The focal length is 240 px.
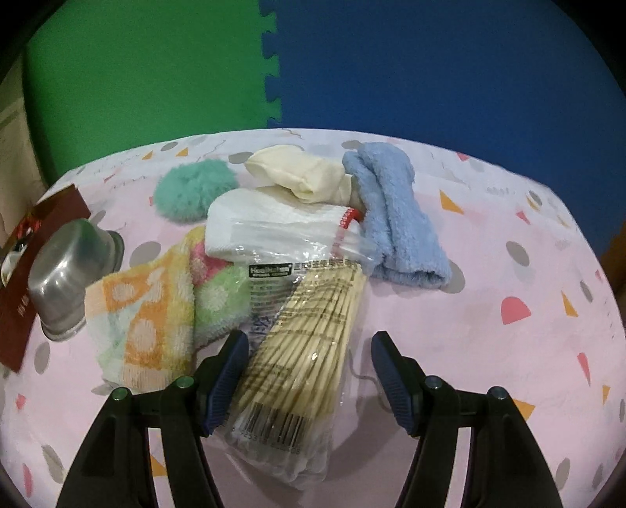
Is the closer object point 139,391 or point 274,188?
point 139,391

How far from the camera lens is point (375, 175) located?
0.487 ft

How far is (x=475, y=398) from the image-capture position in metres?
0.062

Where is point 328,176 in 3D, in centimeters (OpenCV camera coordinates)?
(1.2, -5.6, 13.8)

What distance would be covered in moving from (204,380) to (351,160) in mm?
170

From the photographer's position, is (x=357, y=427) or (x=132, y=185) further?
(x=132, y=185)

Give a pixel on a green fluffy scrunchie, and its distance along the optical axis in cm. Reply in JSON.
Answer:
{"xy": [192, 188], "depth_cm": 17.7}

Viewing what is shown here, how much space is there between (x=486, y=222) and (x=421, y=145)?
16.3cm

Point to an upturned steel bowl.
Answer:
(67, 281)

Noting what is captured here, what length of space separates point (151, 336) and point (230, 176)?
151 millimetres

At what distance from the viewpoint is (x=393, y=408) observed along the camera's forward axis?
0.078m

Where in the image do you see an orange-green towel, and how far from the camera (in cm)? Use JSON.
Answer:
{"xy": [153, 313], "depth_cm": 9.6}

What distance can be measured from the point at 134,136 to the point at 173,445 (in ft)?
1.717

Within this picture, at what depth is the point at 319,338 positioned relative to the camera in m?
0.098

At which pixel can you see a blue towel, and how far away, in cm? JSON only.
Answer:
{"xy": [395, 219], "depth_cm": 12.5}

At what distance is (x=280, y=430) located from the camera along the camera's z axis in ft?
0.254

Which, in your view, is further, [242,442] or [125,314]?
[125,314]

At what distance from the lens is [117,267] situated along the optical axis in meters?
0.154

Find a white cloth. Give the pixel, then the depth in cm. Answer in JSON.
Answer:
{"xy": [270, 223], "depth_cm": 13.3}

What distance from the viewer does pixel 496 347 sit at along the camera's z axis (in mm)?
114

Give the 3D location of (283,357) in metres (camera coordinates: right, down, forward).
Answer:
(-0.010, 0.036, 0.093)

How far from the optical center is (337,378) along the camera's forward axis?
0.095m

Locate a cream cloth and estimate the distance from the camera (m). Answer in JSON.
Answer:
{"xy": [297, 172], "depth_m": 0.136}
